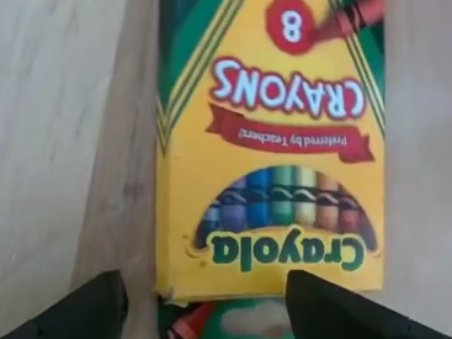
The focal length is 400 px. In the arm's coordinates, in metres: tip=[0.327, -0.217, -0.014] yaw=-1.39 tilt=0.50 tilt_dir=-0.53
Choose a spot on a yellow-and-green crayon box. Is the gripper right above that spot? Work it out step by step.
Yellow-and-green crayon box: pixel (270, 110)
Spot straight below the gripper: (205, 283)
Offset right in the image ≈ 0.010 m
Offset up in the image ≈ 0.044 m
Image right, in the arm's axes = (cos(yaw), sin(yaw)) = (cos(-1.39), sin(-1.39)) = (0.180, -0.984)
Image up, in the arm's axes = (-sin(yaw), cos(yaw)) = (0.984, 0.180)
Move = offset right × image right + offset up × image up = 0.010 × (0.180, -0.984) + 0.044 × (0.984, 0.180) = (0.045, -0.002) m
Target = tip + move = (0.327, -0.217) + (0.045, -0.002) = (0.372, -0.219) m
Length of the move = √(0.045² + (-0.002)²) = 0.045 m
Lined up (within 0.02 m)? 0.045 ≥ 0.02, so no
